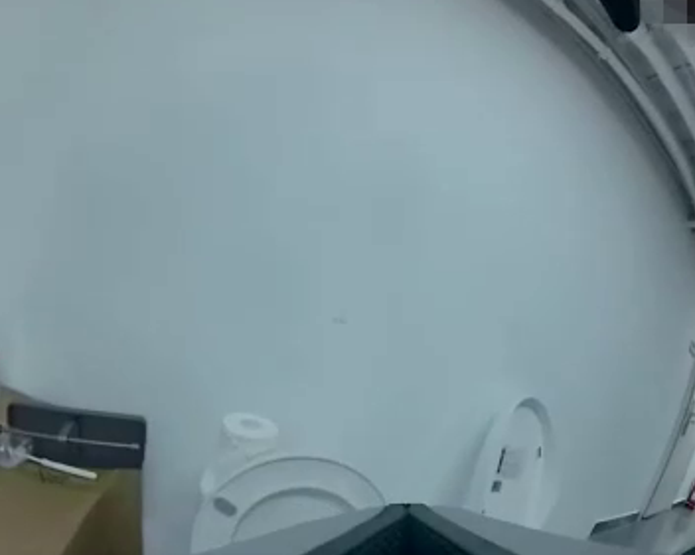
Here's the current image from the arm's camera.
**What is the depth value of the point at 366,153 in cm? Format: JSON**
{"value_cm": 80.8}

**the point at 589,334 vs the point at 372,536, which is further away
Format: JSON**
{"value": "point at 589,334"}

**What is the depth value of the point at 226,317 in cm? Format: JSON**
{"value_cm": 69.1}

**Of the two, the point at 312,407 and the point at 494,360, which one is farther back? Format: JSON**
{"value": "point at 494,360"}

**Need depth of the point at 230,445 from the camera. [cm] Format: JSON**
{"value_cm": 42.8}

**dist the point at 366,153 to the point at 226,317 in cm? Format: JSON**
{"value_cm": 54.4}

